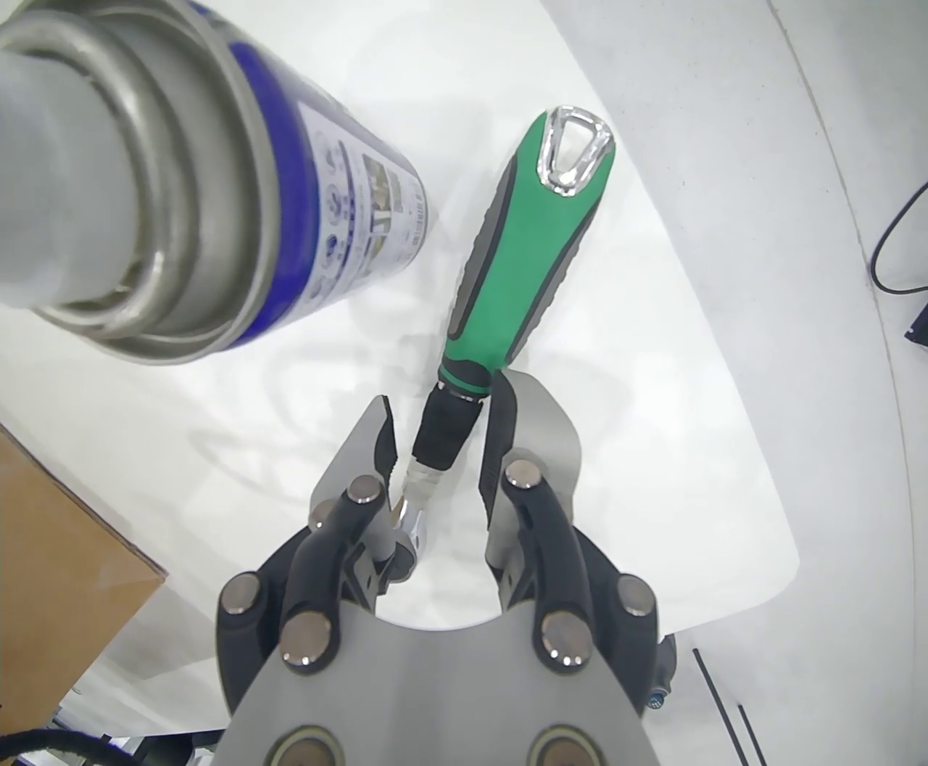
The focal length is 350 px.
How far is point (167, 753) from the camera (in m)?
0.47
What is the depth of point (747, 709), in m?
1.21
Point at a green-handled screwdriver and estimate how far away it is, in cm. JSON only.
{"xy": [542, 208], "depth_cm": 9.7}
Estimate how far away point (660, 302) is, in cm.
12.8
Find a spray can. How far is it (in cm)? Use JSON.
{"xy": [233, 203], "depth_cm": 3.8}
